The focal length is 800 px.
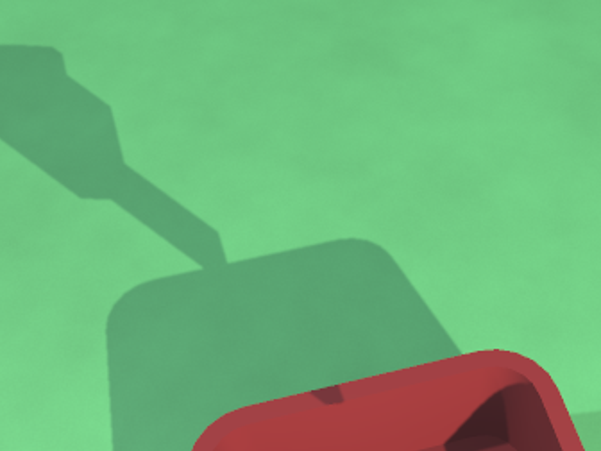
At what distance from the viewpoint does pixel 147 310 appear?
274 millimetres

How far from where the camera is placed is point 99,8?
0.389 metres

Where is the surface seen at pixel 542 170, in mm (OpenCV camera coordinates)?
(90, -20, 294)

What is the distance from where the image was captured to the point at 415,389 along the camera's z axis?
198 millimetres

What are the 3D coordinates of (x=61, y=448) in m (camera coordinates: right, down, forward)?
(-0.071, 0.067, 0.245)

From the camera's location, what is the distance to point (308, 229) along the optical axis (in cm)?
28.9

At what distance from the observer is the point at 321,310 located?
265 millimetres

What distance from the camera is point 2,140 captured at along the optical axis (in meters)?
0.337

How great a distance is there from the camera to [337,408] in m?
0.197

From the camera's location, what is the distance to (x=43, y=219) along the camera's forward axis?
30.7 cm

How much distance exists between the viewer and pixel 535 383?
0.191 metres
